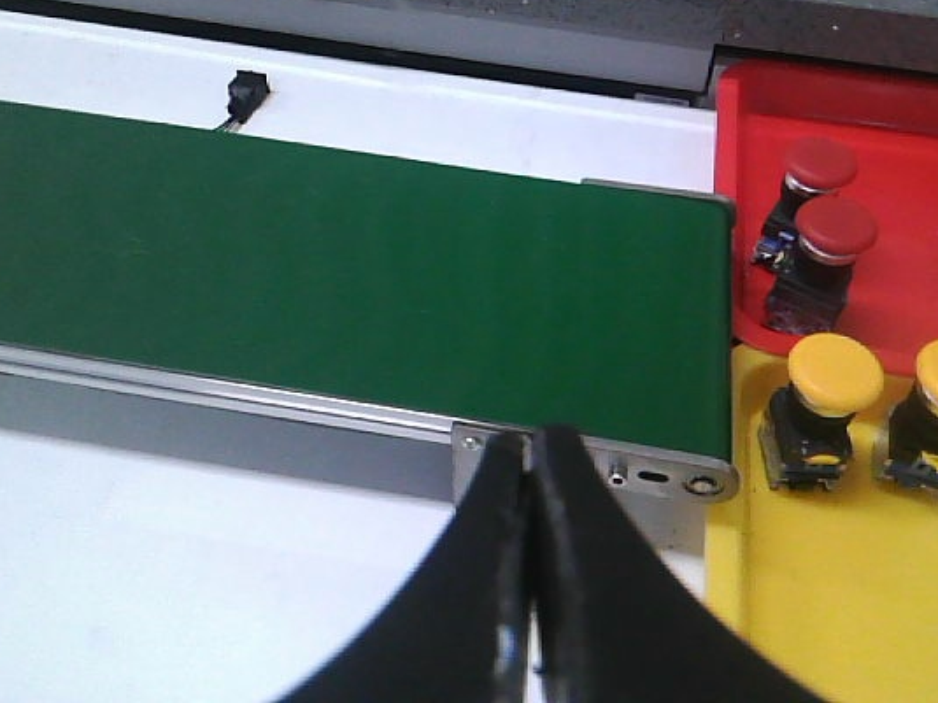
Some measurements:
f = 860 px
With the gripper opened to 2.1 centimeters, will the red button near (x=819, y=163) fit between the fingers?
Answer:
No
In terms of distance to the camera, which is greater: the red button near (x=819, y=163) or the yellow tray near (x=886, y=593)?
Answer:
The red button
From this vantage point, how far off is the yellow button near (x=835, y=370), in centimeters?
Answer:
About 35.4 centimeters
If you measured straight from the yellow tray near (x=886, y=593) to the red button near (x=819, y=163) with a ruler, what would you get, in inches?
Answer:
About 8.1 inches
